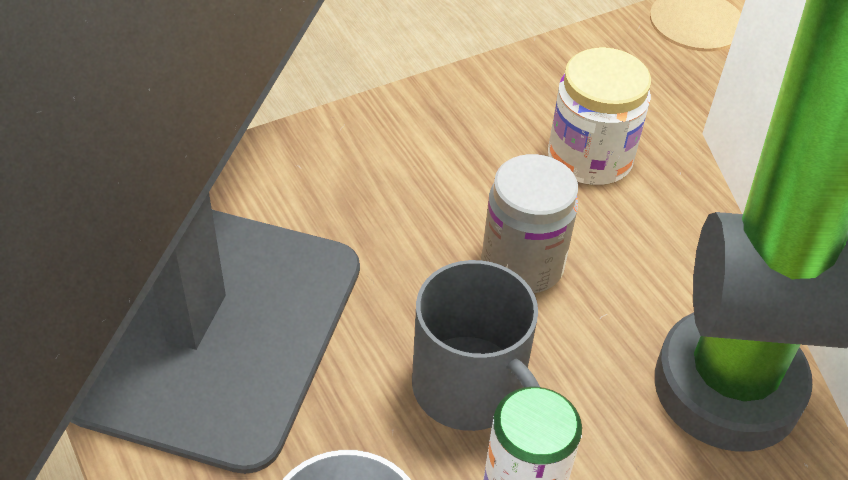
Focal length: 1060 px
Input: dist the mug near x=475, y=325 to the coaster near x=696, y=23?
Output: Just about 47.4 centimetres.
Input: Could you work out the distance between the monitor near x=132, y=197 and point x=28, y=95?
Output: I'd say 13.6 centimetres.
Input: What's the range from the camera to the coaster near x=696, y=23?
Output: Looks like 110.2 centimetres.
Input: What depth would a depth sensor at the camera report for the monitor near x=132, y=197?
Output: I'd say 60.9 centimetres.
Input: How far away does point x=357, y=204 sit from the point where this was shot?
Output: Maybe 92.2 centimetres.
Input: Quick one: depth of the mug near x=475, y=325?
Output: Around 81.7 centimetres.
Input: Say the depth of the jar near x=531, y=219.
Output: That's 79.4 centimetres.
